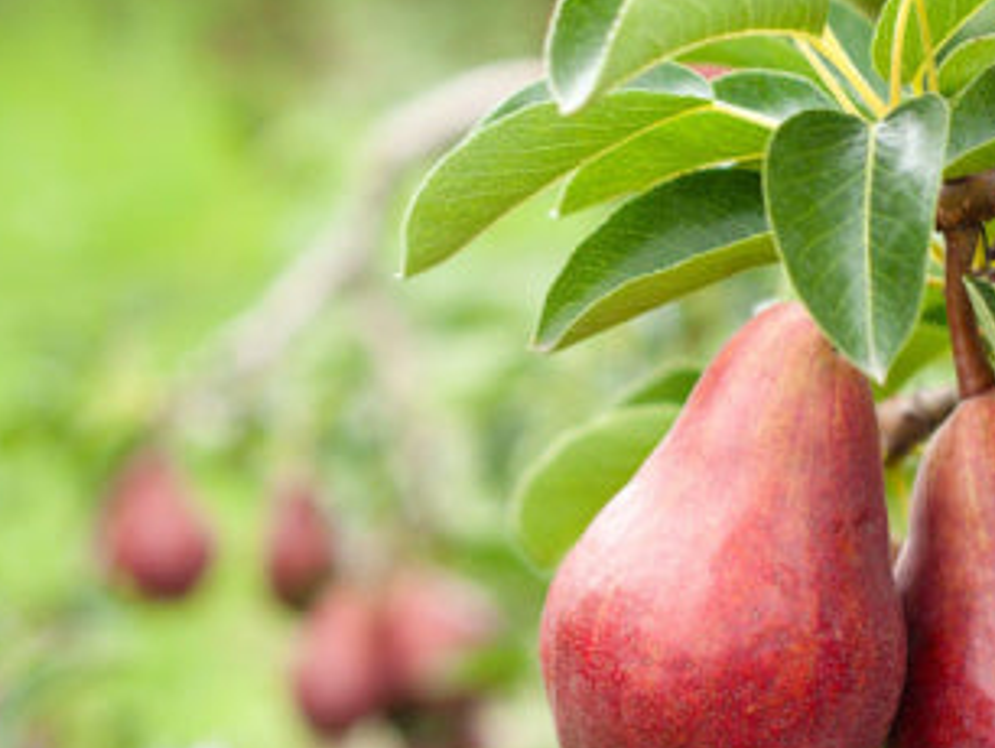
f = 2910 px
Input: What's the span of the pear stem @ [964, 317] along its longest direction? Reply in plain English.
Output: I'd say 2.9 cm.
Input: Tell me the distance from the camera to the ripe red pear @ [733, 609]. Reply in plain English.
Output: The depth is 47.7 cm.
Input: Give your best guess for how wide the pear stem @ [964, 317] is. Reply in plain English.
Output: 0.5 cm, roughly.
